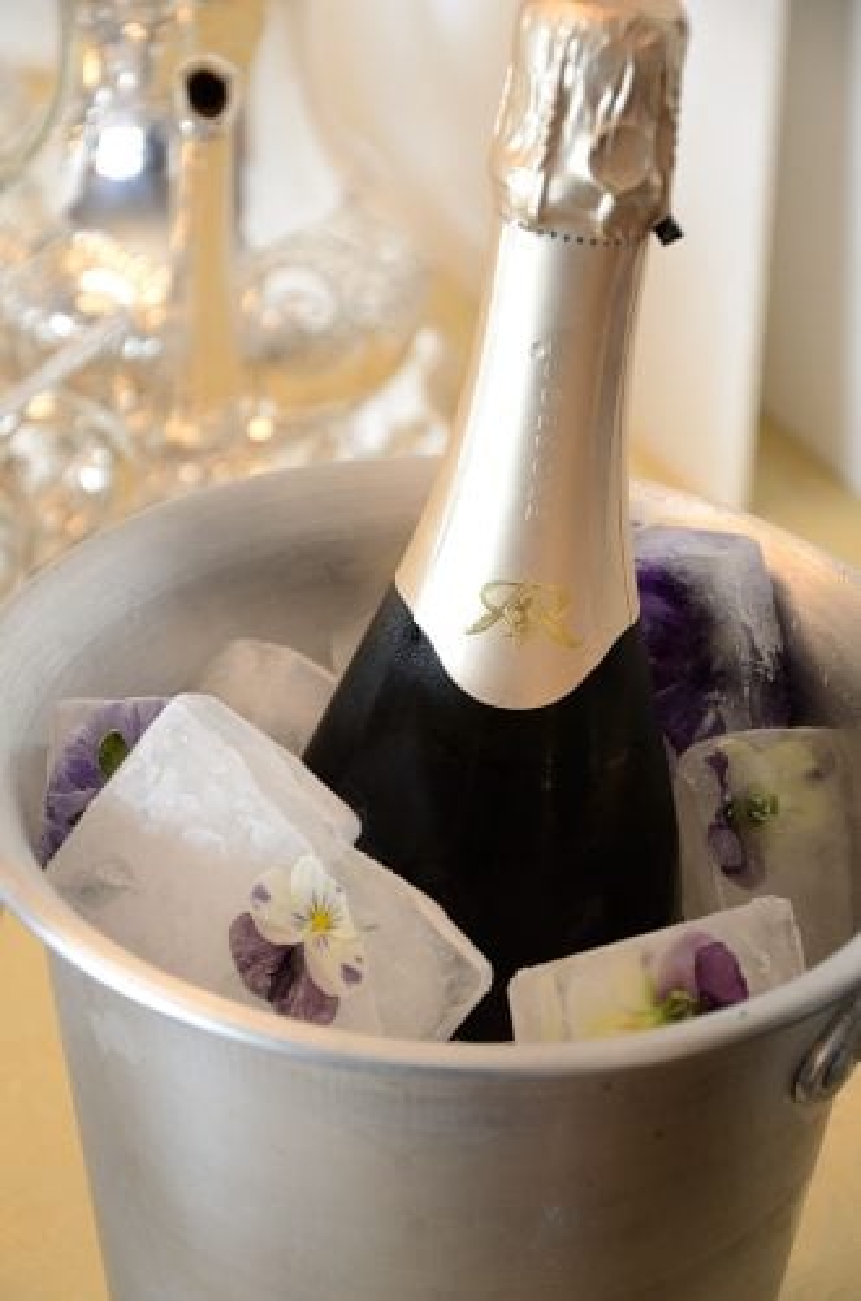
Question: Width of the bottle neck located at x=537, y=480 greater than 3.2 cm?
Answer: Yep.

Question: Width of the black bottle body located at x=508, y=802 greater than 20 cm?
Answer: Nope.

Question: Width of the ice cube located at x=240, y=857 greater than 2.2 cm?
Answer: Yep.

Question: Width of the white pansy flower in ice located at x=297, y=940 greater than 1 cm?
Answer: Yep.

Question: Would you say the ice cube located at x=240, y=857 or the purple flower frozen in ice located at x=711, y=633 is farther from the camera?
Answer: The purple flower frozen in ice.

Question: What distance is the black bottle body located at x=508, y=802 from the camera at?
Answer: Around 712 mm.

